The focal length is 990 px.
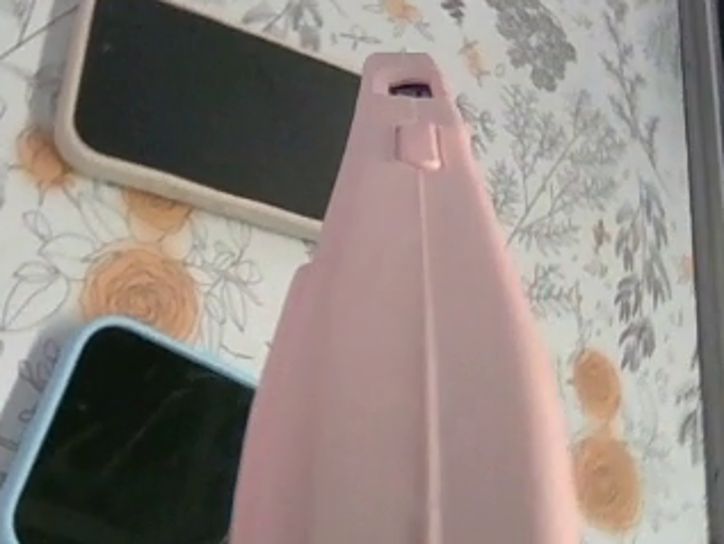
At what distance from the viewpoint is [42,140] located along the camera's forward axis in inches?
12.51

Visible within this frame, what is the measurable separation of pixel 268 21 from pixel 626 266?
0.202 meters

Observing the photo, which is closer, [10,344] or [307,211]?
[10,344]

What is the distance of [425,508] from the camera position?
69 millimetres

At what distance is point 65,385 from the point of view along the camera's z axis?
11.15 inches

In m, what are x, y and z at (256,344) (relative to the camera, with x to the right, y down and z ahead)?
(-0.035, 0.023, 0.338)

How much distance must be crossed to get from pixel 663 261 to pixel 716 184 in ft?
0.255

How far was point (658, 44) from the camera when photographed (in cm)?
54.8

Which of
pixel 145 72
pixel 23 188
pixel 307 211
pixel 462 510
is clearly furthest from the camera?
pixel 307 211

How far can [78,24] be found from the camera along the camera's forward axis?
1.080 feet

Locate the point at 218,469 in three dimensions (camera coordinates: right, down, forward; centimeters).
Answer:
(-4.3, 5.8, 30.3)

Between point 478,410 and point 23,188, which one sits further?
point 23,188

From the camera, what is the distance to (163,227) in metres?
0.333

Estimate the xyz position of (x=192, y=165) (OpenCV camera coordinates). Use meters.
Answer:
(-0.057, -0.036, 0.332)

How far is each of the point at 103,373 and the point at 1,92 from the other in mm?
99

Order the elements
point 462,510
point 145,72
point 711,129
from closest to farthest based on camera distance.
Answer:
point 462,510 < point 145,72 < point 711,129

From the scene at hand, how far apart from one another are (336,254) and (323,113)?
11.61 inches

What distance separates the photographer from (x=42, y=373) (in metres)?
0.294

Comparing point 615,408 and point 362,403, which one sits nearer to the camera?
point 362,403

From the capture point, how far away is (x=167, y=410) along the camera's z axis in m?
0.300

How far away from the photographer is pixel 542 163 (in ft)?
1.490

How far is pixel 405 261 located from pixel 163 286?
252 millimetres

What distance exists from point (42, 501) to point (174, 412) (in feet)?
0.151
